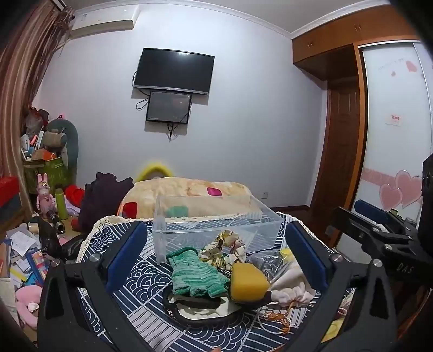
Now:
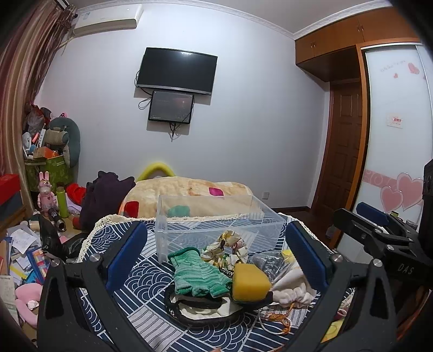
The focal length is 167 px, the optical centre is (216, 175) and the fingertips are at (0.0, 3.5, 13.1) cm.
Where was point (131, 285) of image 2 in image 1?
[129, 285]
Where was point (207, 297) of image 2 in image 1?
[205, 297]
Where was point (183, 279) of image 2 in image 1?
[181, 279]
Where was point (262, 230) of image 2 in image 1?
[260, 230]
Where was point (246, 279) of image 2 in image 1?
[244, 279]
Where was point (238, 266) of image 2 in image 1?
[236, 265]
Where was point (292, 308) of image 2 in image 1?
[292, 307]
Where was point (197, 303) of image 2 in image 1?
[195, 303]
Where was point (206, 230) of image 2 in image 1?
[205, 230]
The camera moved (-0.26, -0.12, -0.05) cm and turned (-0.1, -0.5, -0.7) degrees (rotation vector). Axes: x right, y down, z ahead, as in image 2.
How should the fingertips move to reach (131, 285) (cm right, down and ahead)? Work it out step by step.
Match in image 1: (129, 285)
Lens distortion: too large to triangulate
Depth by eye: about 19.8 cm
Right of the camera: about -13.8 cm
Down from the camera: about 17.7 cm
Offset = (right, down, depth) - fingertips = (-13.8, 17.7, 19.8) - (0.0, 3.5, 13.1) = (-13.8, 14.2, 6.7) cm
If I closed now, would that point be between the fingertips? no
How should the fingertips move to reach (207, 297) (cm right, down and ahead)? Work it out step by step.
Match in image 1: (205, 297)
Lens distortion: too large to triangulate
Depth by eye: about 17.5 cm
Right of the camera: about -1.2 cm
Down from the camera: about 16.1 cm
Offset = (right, down, depth) - fingertips = (-1.2, 16.1, 17.5) - (0.0, 3.5, 13.1) = (-1.2, 12.6, 4.4) cm
If I closed now, would that point be between the fingertips? no
